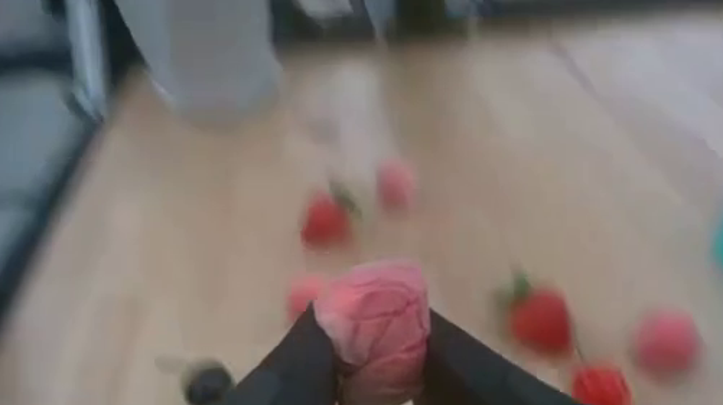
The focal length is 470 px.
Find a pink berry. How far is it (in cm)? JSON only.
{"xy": [667, 343], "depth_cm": 23.3}
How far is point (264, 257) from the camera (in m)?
0.33
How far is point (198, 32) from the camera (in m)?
0.41
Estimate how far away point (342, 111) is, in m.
0.46
